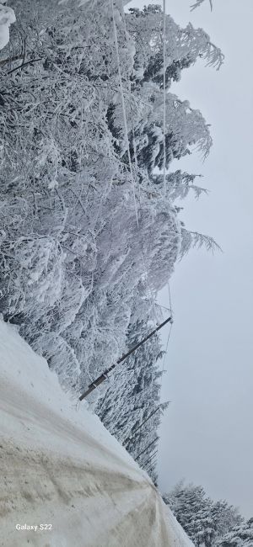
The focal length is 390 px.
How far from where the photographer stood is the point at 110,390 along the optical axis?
23.5 metres

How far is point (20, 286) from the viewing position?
31.0ft

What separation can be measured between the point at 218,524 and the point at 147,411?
2553 cm

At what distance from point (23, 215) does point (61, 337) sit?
4362 millimetres

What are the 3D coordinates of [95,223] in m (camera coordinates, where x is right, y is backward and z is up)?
(-0.93, -11.76, 1.52)

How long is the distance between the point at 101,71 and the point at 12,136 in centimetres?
279

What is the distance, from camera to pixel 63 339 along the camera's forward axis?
1241cm

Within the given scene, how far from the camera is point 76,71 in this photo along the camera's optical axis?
851cm

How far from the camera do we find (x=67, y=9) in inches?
285

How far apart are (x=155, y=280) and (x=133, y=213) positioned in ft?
9.32

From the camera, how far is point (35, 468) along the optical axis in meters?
3.93

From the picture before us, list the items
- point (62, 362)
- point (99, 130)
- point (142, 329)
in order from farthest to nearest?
point (142, 329) → point (62, 362) → point (99, 130)

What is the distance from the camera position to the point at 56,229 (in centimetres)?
1039

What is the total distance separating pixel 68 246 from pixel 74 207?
1137 mm

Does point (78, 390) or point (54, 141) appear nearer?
point (54, 141)

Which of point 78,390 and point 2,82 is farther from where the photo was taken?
point 78,390

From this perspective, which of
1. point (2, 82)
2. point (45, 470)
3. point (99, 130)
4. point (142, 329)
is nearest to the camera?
point (45, 470)

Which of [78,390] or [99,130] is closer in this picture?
[99,130]

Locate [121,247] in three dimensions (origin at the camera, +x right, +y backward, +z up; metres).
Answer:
(-0.17, -12.34, 0.82)

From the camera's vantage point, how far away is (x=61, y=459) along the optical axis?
5.03 m

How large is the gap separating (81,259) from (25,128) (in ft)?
16.3

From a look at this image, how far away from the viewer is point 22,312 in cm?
1130

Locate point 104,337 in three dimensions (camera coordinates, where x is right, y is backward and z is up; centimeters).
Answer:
(-80, -1442, -236)
